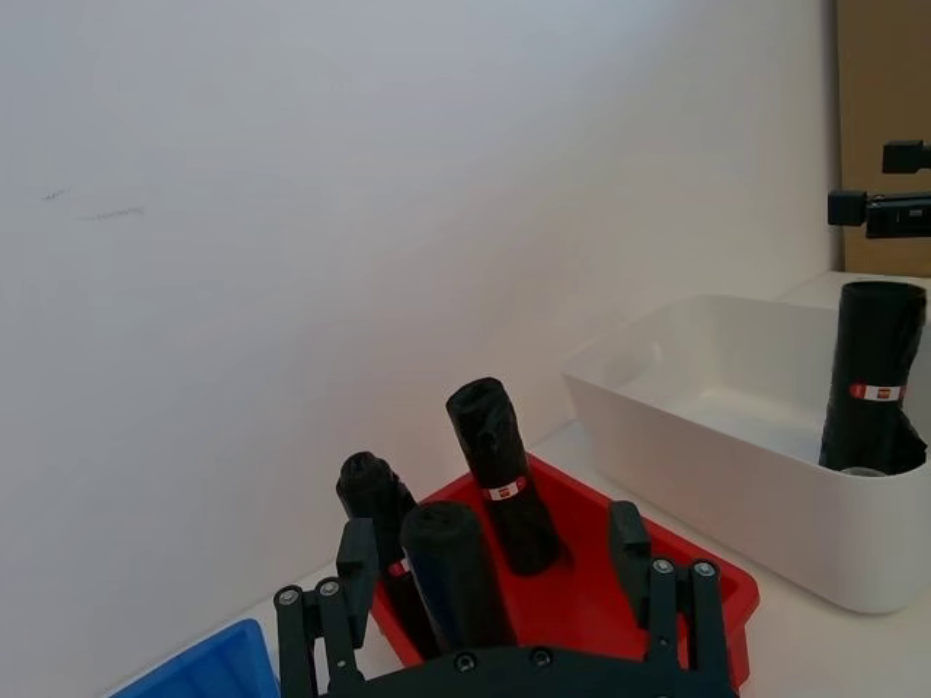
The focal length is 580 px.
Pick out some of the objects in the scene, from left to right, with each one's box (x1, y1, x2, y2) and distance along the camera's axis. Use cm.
blue plastic bin: [112, 619, 279, 698]; 39.2 cm
black plastic bag roll: [336, 452, 439, 659]; 35.4 cm
red plastic bin: [372, 457, 759, 689]; 41.5 cm
black plastic bag roll: [401, 502, 516, 651]; 27.3 cm
black plastic bag roll: [447, 378, 560, 576]; 39.4 cm
white plastic bin: [564, 297, 931, 614]; 59.0 cm
black plastic bag roll: [819, 282, 927, 476]; 35.2 cm
brown cardboard box: [836, 0, 931, 276]; 66.9 cm

